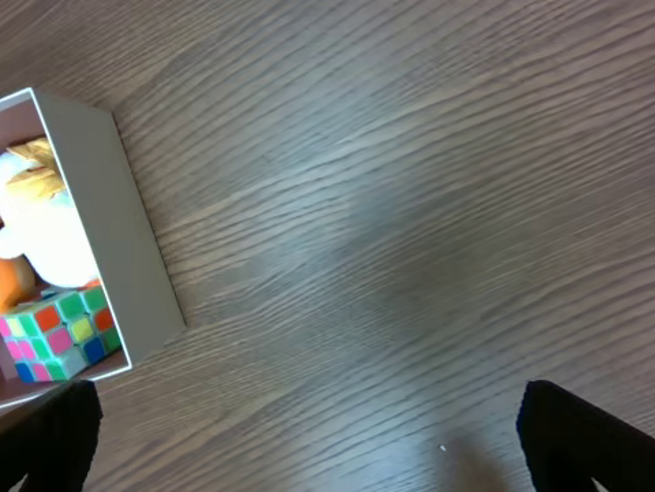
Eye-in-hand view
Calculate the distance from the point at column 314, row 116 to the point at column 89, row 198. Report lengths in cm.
17.5 cm.
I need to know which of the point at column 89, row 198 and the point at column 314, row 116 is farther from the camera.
The point at column 314, row 116.
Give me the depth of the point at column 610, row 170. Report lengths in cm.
33.3 cm.
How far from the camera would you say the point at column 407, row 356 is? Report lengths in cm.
36.1 cm.
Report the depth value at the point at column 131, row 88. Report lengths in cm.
35.6 cm.
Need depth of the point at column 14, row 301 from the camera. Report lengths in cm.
33.5 cm.
